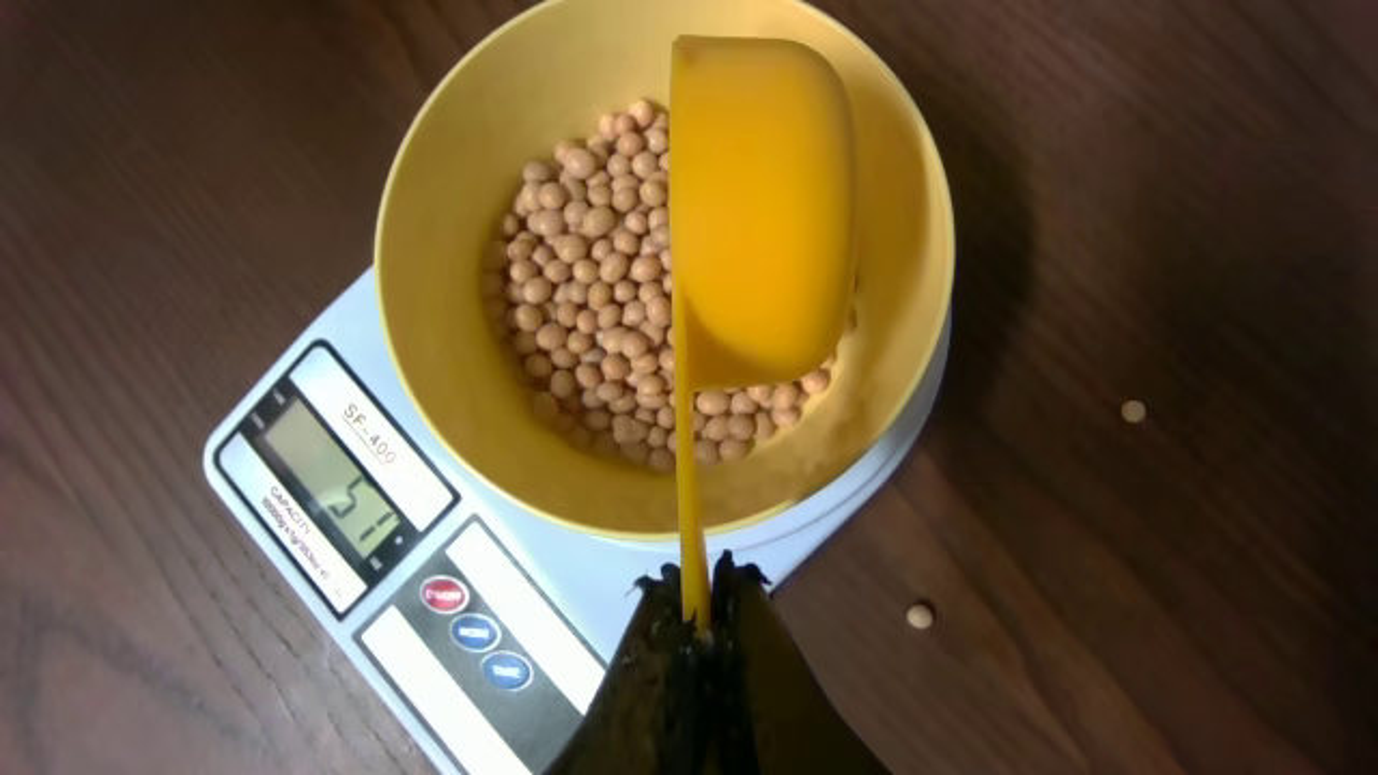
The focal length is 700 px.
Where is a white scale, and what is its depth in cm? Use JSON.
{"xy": [470, 599], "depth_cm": 20.1}
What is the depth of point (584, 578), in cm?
19.6
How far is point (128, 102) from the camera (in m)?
0.25
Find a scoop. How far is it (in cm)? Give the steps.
Position in the image: (763, 229)
Edges: (672, 233), (853, 233)
Span in pixels = 853 - 672 = 181 px
True span ~ 2.8 cm
Depth = focal length * true span / span in pixels = 700 * 2.8 / 181 = 10.8 cm
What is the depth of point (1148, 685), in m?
0.20
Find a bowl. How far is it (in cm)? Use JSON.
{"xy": [571, 61], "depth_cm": 15.9}
